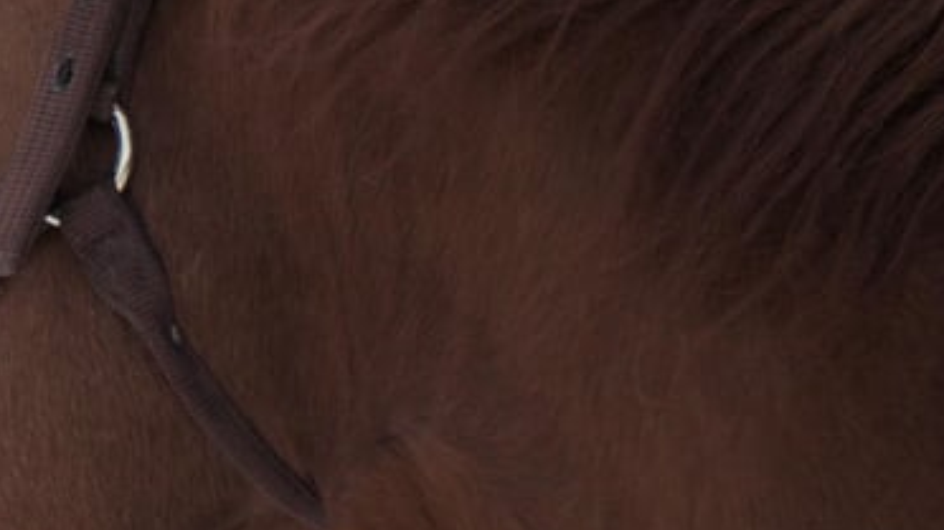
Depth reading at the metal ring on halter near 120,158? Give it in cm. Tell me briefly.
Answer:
Estimated at 104.9 centimetres.
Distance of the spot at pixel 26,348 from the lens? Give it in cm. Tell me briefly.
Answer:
About 108.0 centimetres from the camera.
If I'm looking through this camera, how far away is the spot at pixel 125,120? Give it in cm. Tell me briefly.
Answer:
Approximately 104.8 centimetres.
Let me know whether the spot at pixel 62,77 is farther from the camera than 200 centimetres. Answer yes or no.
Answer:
No.
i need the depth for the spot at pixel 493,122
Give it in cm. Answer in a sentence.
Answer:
The spot at pixel 493,122 sits about 98.8 centimetres away.
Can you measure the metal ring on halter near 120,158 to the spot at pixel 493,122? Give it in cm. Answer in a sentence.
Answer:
That's roughly 13.2 centimetres.
